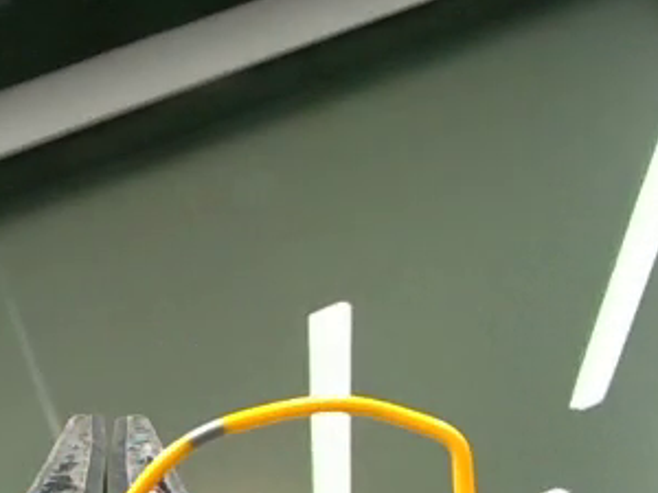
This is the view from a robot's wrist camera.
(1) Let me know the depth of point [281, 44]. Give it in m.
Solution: 1.318 meters
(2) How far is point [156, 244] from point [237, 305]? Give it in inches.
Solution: 5.4 inches
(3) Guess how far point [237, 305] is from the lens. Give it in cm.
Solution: 110.1 centimeters
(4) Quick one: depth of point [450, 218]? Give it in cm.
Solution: 120.6 centimeters
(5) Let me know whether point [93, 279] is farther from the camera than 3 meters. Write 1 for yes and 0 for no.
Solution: 0
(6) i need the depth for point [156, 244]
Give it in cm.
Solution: 115.4 centimeters
